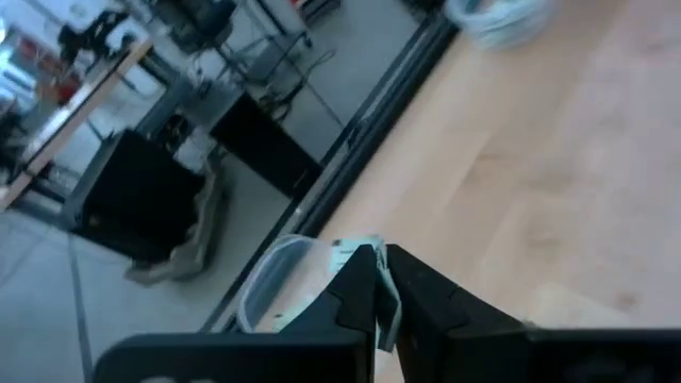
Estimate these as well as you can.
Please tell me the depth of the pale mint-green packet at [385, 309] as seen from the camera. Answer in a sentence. The pale mint-green packet at [385, 309] appears at a camera distance of 0.3ft.
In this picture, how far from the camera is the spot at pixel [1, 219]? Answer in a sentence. As far as I can tell, the spot at pixel [1, 219] is 10.8ft from the camera.
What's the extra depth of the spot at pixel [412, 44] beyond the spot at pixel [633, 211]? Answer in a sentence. Compared with the spot at pixel [633, 211], the spot at pixel [412, 44] is farther from the lens by 5.8ft.
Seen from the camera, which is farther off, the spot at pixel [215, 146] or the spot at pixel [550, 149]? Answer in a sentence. Checking the spot at pixel [215, 146] against the spot at pixel [550, 149], the farther from the camera turns out to be the spot at pixel [215, 146].
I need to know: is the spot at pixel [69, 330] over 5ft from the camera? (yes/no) yes
